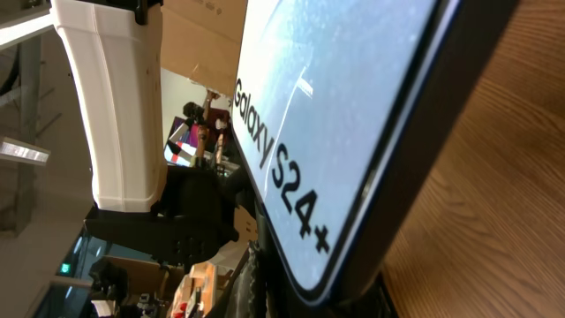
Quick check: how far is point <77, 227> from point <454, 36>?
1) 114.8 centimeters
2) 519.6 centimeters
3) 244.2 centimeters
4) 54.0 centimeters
2
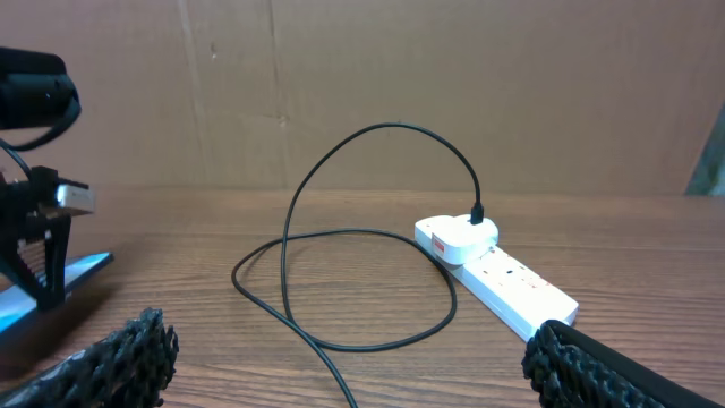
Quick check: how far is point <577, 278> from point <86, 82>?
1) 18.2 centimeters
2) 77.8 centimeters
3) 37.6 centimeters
2
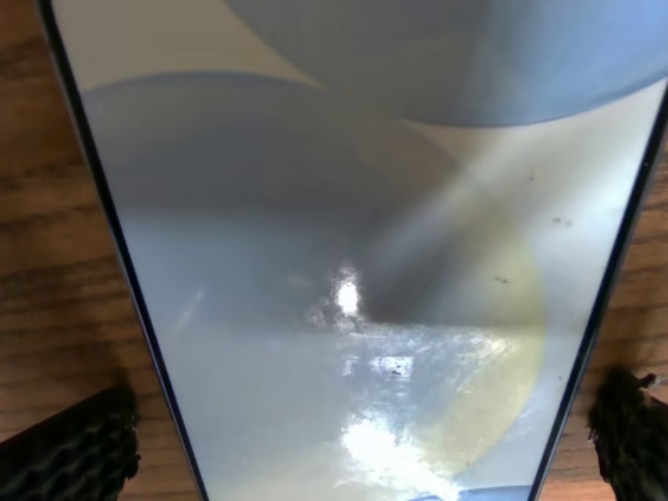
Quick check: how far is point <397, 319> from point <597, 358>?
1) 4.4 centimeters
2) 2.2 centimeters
1
